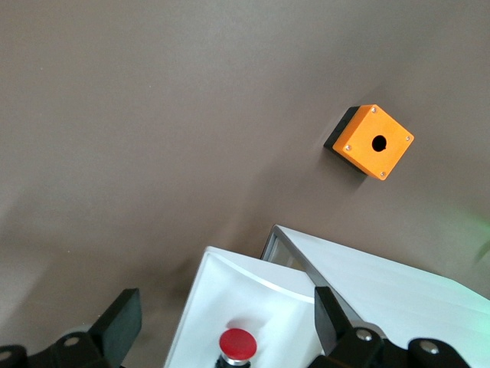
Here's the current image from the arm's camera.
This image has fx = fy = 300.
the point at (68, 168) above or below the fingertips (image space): above
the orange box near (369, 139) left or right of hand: right
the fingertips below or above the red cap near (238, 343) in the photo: above
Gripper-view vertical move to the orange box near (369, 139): up
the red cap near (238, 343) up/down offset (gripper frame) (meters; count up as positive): -0.11
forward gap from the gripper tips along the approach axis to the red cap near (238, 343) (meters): 0.12
